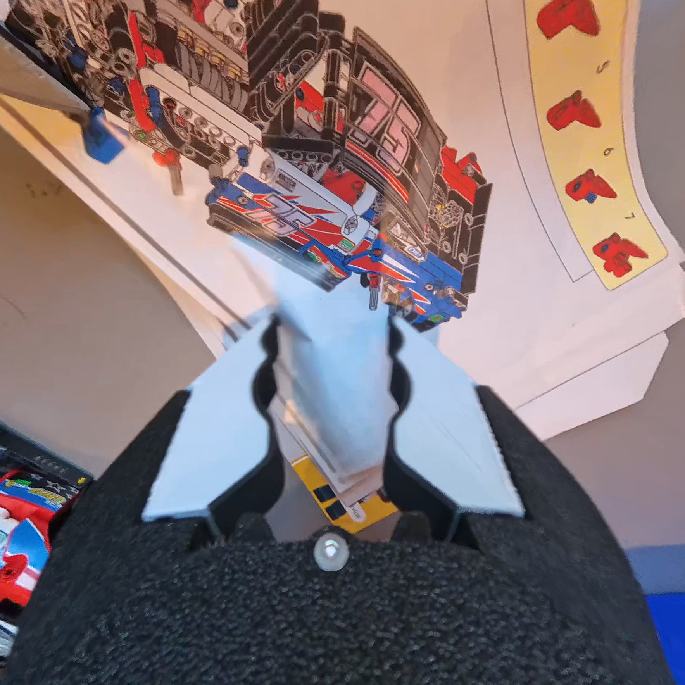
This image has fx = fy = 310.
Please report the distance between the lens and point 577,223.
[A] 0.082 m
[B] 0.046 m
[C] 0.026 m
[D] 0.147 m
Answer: [D]
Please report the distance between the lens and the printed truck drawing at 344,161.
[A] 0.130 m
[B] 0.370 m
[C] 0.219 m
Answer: [A]
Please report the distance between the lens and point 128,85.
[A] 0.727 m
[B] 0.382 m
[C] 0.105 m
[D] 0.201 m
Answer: [C]
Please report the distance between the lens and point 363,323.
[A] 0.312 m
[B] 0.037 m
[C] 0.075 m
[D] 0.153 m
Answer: [D]
